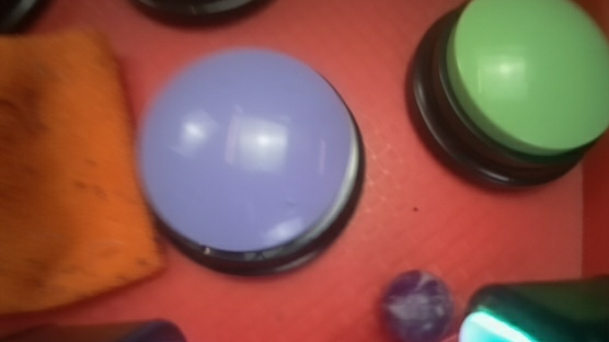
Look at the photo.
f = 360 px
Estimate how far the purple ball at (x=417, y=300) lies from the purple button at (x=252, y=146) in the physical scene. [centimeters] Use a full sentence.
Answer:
Taking depth into account, the purple button at (x=252, y=146) and the purple ball at (x=417, y=300) are 7.4 centimetres apart.
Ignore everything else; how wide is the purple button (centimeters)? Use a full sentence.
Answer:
To grasp the purple button, the gripper must open about 6.9 centimetres.
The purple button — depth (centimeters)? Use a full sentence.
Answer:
The camera's distance to the purple button comes out to 11.3 centimetres.
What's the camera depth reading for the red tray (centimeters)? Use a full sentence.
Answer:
The camera is separated from the red tray by 13.7 centimetres.
